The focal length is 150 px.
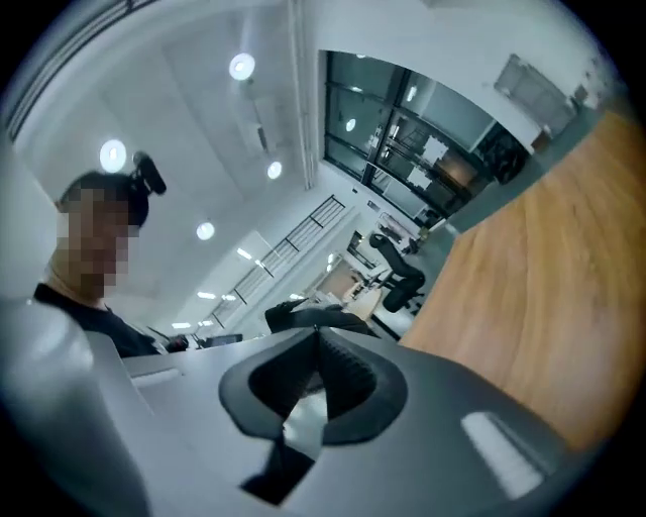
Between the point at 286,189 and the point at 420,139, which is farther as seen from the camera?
the point at 286,189

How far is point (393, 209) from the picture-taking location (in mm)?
4270

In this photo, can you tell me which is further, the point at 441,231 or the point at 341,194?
the point at 341,194

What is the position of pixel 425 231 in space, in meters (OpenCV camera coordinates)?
(3.075, -0.647, 3.903)

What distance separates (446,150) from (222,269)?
7261 mm

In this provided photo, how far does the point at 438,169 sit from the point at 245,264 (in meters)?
6.264

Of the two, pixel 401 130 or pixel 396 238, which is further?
pixel 396 238

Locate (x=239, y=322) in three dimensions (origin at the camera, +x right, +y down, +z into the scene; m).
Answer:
(-2.634, 2.263, 4.442)

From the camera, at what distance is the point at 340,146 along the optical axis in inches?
164.48

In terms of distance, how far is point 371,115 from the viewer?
2.728m

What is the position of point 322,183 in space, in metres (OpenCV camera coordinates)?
(0.107, -2.791, 5.700)

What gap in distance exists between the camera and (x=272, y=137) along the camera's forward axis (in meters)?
3.700

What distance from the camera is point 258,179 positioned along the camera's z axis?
15.686 ft

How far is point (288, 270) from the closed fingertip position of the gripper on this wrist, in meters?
4.794

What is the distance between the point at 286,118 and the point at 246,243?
4313 mm

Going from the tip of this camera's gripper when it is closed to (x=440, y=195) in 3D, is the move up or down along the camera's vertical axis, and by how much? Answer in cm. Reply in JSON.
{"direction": "up", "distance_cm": 145.4}

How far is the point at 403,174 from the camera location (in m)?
3.360

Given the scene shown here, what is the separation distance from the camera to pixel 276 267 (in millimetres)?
5234

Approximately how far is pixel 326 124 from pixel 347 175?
1.728m

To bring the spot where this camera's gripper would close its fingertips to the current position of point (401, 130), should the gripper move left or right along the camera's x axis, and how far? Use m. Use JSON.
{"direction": "right", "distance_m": 1.760}

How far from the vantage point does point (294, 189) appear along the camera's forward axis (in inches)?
225.72

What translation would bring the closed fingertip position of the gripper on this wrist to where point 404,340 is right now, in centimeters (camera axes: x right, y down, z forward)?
(35.4, 30.5, 42.5)

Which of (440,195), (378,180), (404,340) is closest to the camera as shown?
(404,340)

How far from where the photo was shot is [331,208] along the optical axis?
565.3 centimetres

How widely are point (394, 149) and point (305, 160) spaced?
2.867 m

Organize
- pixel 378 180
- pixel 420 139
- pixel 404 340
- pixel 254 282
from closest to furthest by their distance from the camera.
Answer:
pixel 404 340 < pixel 420 139 < pixel 378 180 < pixel 254 282

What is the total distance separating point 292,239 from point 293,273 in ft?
4.187
